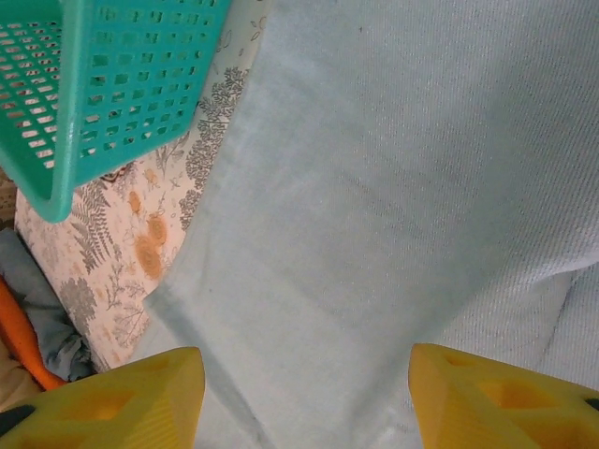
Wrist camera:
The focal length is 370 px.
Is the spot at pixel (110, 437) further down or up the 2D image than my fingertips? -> Down
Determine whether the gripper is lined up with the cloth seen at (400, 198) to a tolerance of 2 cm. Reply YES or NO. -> NO
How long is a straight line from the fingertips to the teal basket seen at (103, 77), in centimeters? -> About 16.8 cm
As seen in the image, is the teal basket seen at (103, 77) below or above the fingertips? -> Above
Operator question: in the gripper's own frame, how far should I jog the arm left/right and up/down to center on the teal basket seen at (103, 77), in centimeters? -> 9.7 cm left, then 6.2 cm up
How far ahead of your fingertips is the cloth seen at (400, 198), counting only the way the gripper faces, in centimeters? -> About 10.8 cm
